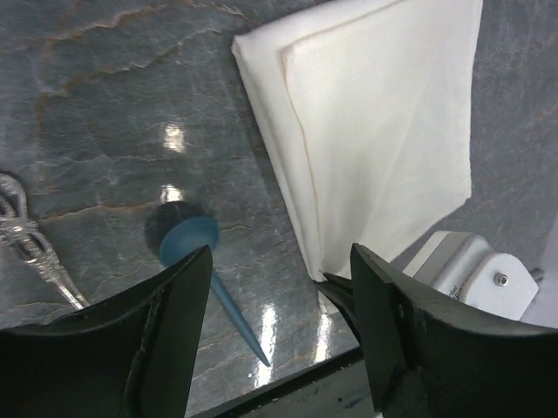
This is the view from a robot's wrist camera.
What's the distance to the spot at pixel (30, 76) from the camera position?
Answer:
6.1 in, roughly.
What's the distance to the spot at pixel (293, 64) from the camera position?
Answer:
8.6 in, roughly.
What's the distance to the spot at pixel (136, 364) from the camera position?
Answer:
3.0 in, roughly.
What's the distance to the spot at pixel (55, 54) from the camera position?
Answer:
6.2 in, roughly.
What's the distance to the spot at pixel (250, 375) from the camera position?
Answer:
11.8 in, roughly.
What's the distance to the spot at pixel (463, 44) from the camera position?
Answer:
12.4 in, roughly.
